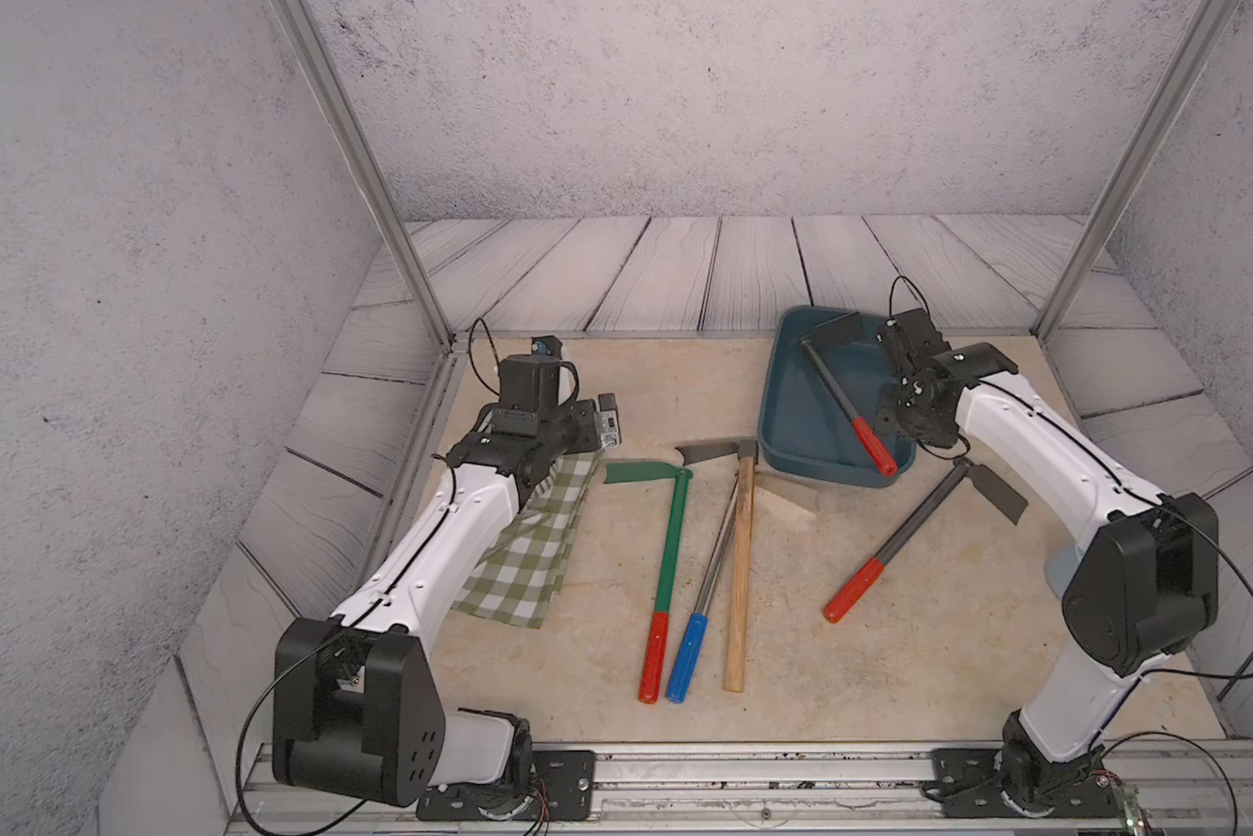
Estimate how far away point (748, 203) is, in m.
1.061
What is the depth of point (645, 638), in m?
0.856
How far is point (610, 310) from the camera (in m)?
1.237
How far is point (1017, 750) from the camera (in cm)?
66.2
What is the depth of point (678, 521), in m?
0.963
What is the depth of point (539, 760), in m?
0.761
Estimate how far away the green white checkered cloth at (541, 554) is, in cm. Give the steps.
Endpoints: (490, 621), (592, 487)
Actual span ≈ 23.6 cm
Apparent span = √((592 - 490)² + (621 - 487)²) = 168 px
Focal length ≈ 630 px
Distance from the camera = focal length · actual span / apparent span = 630 · 23.6 / 168 = 88.5 cm
